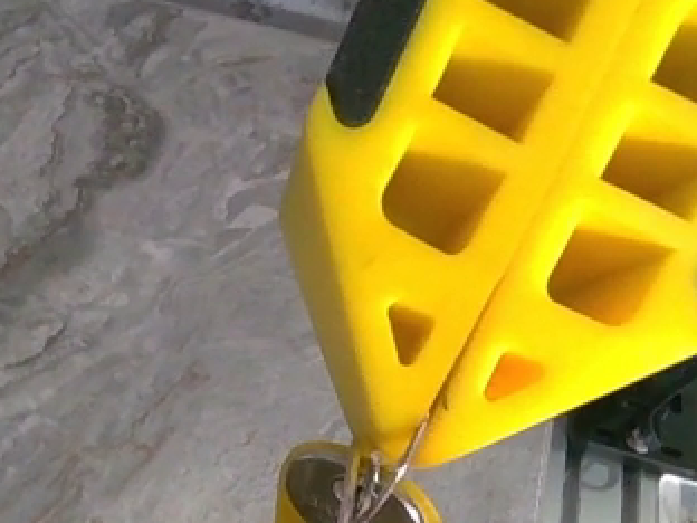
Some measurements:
How far do you reckon the surface at x=689, y=21 is from the surface at x=501, y=356?
Options: 18 millimetres | 39 millimetres | 178 millimetres | 84 millimetres
Answer:
39 millimetres
How far is the surface at x=452, y=510 from the surface at x=461, y=504?
Answer:
6 millimetres
Depth reading at the surface at x=501, y=356?
Options: 295 millimetres | 91 millimetres | 135 millimetres | 199 millimetres
Answer:
91 millimetres
Say the depth of the surface at x=541, y=27.
Options: 95 millimetres | 176 millimetres
Answer:
95 millimetres
Which object, the surface at x=296, y=63 or the surface at x=461, y=504, has more distance to the camera?
Options: the surface at x=461, y=504 | the surface at x=296, y=63
Answer:
the surface at x=296, y=63
how far away is the surface at x=689, y=21 from the camera in this shot
Options: 158 millimetres | 91 millimetres
Answer:
91 millimetres
From where this photo was taken, how far away is the surface at x=77, y=177?
Options: 570 millimetres | 120 millimetres | 55 millimetres | 261 millimetres
Answer:
570 millimetres
depth of the surface at x=452, y=510
Options: 121 millimetres | 430 millimetres | 65 millimetres | 229 millimetres
Answer:
430 millimetres
